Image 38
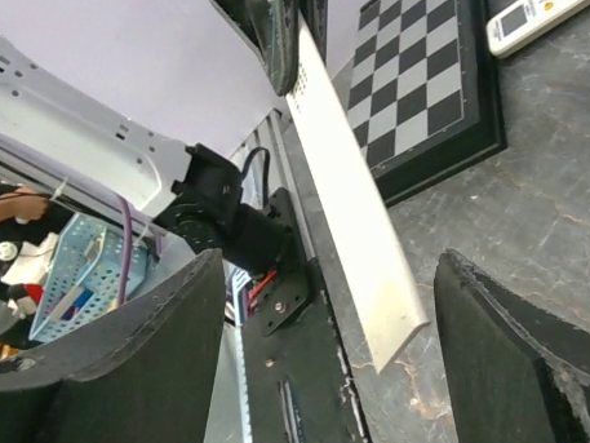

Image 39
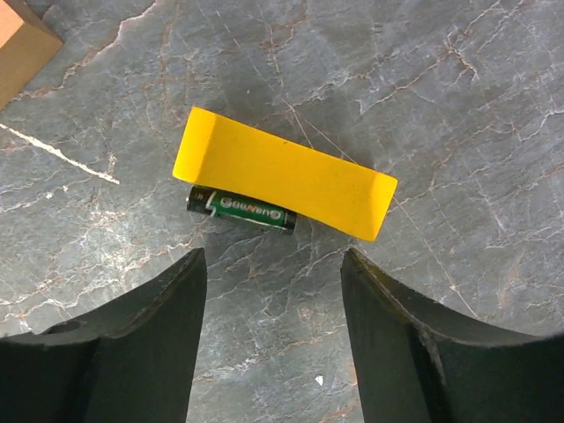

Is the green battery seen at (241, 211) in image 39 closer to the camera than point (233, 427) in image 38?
yes

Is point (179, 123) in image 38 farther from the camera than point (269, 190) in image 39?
yes

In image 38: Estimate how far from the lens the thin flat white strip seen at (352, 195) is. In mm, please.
165 millimeters

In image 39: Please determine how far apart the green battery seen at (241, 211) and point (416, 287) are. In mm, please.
86 millimeters

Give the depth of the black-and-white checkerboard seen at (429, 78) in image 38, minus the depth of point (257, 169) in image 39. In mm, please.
354 millimeters

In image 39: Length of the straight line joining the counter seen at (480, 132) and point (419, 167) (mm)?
30 millimeters

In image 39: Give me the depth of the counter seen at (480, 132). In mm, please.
159 millimeters

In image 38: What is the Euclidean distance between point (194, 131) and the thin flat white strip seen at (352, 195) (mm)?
726 millimeters

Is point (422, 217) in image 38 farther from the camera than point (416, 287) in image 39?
yes

